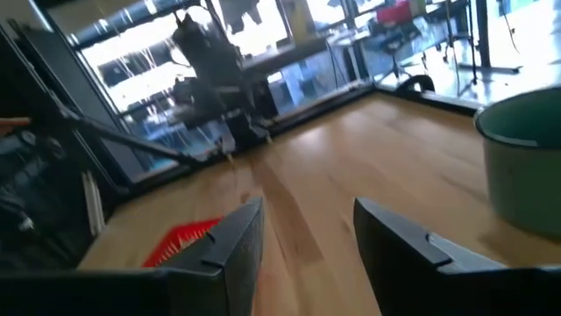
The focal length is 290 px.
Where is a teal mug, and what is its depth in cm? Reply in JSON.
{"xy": [517, 123], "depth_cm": 27.7}
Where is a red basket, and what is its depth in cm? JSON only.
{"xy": [184, 233], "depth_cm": 36.9}
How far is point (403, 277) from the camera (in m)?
0.071
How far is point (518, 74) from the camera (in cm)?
182.8
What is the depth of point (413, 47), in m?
2.179
